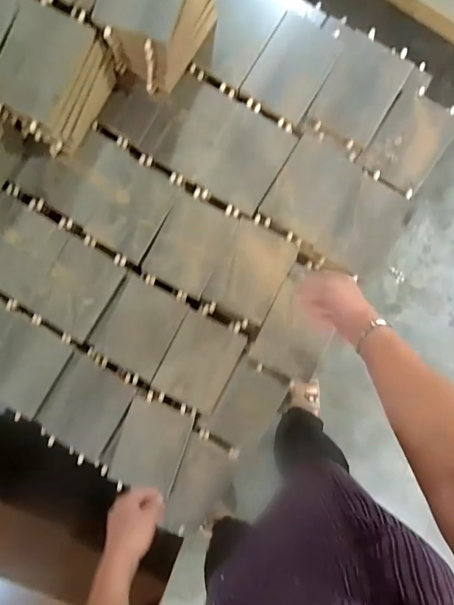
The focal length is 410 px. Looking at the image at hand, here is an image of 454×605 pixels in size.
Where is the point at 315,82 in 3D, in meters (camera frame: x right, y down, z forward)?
(0.151, -0.374, 0.739)

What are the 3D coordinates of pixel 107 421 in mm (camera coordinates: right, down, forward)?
(-220, 221, 751)

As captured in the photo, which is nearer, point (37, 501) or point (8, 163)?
point (8, 163)

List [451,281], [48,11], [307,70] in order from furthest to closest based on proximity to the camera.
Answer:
[451,281], [307,70], [48,11]

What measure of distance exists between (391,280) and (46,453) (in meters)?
1.236

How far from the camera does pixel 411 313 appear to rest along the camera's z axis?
48.87 inches

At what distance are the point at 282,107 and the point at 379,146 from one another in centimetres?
18.2

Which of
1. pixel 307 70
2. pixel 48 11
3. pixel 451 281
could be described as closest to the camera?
pixel 48 11

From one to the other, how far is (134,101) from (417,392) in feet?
2.208

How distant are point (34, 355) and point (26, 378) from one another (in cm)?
4.8

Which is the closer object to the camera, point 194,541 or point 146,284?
point 146,284

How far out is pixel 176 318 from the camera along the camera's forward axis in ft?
2.424

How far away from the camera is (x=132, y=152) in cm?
76.1

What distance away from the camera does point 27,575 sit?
4.029 feet

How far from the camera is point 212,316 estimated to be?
745 millimetres

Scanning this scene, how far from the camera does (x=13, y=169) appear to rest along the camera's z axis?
768mm

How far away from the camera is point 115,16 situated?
0.646 metres

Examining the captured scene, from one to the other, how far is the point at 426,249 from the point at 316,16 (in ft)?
2.323

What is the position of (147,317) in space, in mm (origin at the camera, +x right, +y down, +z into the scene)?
(-142, 28, 739)

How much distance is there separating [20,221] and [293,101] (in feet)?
1.729

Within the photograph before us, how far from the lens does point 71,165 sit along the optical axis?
76.2cm

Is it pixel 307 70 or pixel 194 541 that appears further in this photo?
pixel 194 541

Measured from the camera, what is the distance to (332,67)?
732 mm
